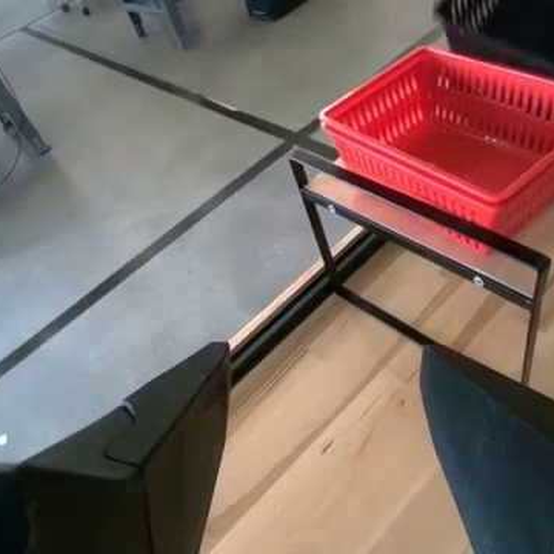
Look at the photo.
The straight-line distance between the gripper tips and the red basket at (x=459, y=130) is 14 inches.
